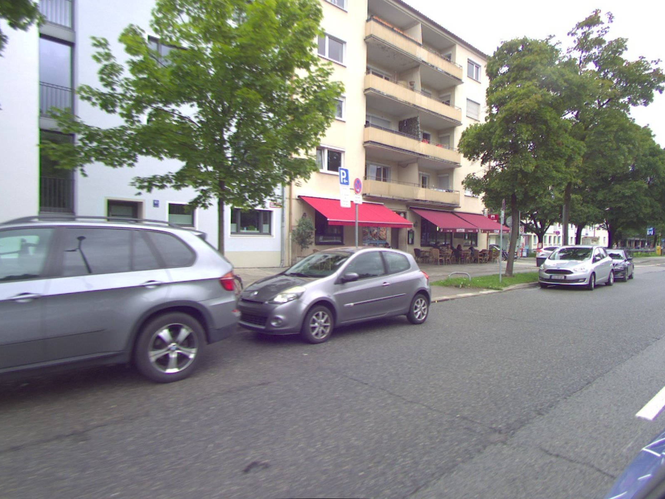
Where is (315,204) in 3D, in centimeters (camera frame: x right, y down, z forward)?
(-78, -195, 1865)

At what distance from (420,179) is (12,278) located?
23.3 m

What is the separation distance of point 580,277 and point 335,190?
11.3m

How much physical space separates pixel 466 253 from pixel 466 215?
9.58ft

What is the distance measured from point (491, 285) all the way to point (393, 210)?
8561mm

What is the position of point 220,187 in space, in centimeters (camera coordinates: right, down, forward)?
(-236, -126, 862)

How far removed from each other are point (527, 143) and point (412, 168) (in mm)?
9640

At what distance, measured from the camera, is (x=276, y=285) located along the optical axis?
6.58 metres

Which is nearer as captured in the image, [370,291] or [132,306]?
[132,306]

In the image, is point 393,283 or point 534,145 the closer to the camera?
point 393,283

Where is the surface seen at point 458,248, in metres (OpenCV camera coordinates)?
(7.83, -0.06, 25.77)

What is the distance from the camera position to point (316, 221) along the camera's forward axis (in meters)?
20.1

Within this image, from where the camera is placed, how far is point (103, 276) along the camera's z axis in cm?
418

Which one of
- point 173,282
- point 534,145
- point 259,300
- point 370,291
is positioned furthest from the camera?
point 534,145

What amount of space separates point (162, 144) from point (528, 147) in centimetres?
1394

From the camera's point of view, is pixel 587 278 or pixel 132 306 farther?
pixel 587 278

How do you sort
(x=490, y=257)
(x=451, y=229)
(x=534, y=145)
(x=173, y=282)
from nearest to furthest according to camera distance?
1. (x=173, y=282)
2. (x=534, y=145)
3. (x=451, y=229)
4. (x=490, y=257)

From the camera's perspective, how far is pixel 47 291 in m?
3.83

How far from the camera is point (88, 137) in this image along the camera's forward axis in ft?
25.6

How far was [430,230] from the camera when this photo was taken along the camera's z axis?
98.3ft

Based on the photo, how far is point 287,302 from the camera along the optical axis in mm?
6163

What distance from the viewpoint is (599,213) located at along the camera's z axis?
43.0 m

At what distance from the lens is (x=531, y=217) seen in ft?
174
